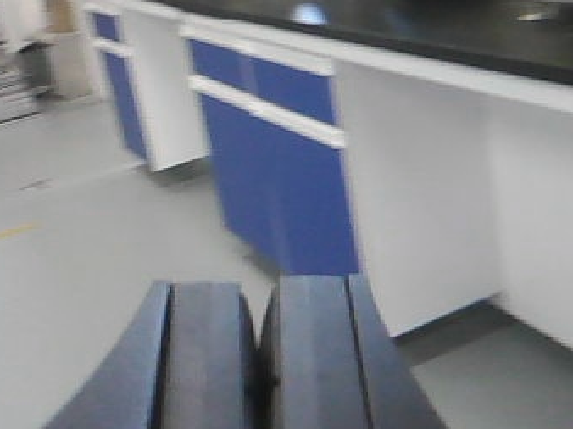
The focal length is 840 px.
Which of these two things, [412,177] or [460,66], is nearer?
[460,66]

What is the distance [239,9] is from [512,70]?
888 mm

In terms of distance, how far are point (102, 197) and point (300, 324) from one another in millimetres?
3008

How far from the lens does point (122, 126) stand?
3193 millimetres

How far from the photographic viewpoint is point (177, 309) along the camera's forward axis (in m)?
0.111

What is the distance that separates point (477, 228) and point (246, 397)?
66.49 inches

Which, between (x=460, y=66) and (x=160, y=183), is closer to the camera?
(x=460, y=66)

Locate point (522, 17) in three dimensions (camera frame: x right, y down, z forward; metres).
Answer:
(0.349, -0.290, 1.228)

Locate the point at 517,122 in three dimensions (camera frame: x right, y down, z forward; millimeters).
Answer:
(426, -170, 1553)

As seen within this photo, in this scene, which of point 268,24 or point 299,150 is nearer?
point 268,24

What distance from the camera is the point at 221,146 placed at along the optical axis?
88.11 inches

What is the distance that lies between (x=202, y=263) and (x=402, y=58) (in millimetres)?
1258

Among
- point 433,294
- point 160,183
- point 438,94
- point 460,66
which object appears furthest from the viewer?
point 160,183

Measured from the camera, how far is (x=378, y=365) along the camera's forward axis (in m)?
0.099

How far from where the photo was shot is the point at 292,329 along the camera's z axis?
4.09 inches

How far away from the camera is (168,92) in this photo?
9.436 ft

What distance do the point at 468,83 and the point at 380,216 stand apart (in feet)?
1.788

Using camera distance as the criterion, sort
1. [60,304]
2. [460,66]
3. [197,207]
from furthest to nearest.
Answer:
[197,207]
[60,304]
[460,66]

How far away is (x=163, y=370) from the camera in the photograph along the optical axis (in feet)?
0.324

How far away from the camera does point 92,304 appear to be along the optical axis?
2264 millimetres

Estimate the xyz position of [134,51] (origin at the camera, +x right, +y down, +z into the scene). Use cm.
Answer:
(-51.3, -54.9, 277.5)

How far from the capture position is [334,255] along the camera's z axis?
181.4cm

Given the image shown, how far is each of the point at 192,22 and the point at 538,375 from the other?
1.150m
